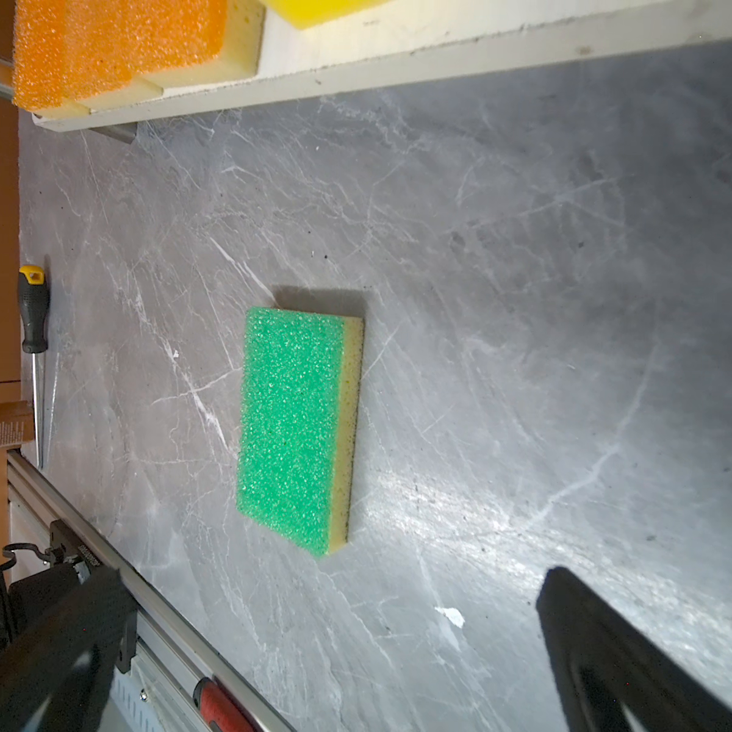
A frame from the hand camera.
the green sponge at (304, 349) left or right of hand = Left.
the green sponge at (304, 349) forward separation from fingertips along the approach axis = 12.6 cm.
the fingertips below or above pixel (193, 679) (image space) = Above.
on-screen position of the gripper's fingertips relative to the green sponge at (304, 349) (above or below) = Below.
